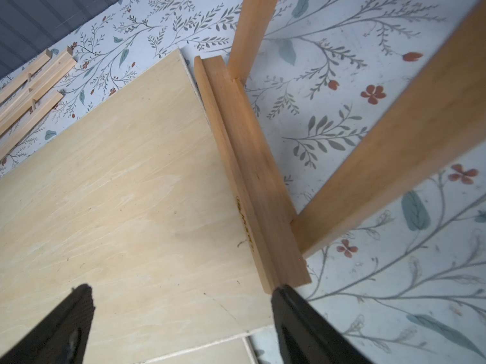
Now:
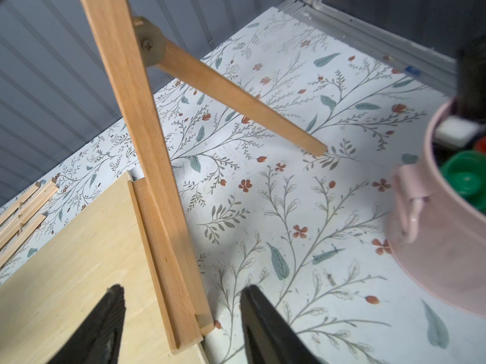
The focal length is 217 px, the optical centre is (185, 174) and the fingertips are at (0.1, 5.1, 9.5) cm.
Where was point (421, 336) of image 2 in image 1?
out of view
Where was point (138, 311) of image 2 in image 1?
[195, 226]
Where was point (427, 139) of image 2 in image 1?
out of view
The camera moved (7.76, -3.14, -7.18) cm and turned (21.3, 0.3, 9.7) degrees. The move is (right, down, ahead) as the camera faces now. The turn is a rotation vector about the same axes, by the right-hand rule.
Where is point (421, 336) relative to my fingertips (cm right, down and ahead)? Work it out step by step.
Match in image 1: out of view, so can't triangulate
Depth by eye ≈ 15.0 cm
Right of the camera ≈ 16.4 cm
Down from the camera ≈ 10.6 cm
From the fingertips = (right, down, depth) - fingertips = (16.4, 10.6, 15.0) - (0.1, 5.1, 9.5) = (16.3, 5.5, 5.5) cm
Would the fingertips close on that exact spot? no
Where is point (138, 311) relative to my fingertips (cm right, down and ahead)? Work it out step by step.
Match in image 1: (195, 226)
Lens distortion: small
Without the rotation = (195, 226) rotated by (-21.3, -0.3, -9.7) degrees = (213, 321)
Disparity in x = 213 - 138 = 75 px
Pixels from centre = 213 - 185 = 28 px
Depth = (focal length * move right - pixels from centre * move ahead) / disparity = (217 * 7.76 - 28 * (-7.18)) / 75 = (1683.92 - (-201.04)) / 75 = 1884.96 / 75 = 25.1 cm
Right of the camera ≈ -5.5 cm
Down from the camera ≈ 14.9 cm
From the fingertips = (right, down, depth) - fingertips = (-5.5, 14.9, 25.1) - (0.1, 5.1, 9.5) = (-5.6, 9.8, 15.6) cm
Would the fingertips close on that exact spot? no
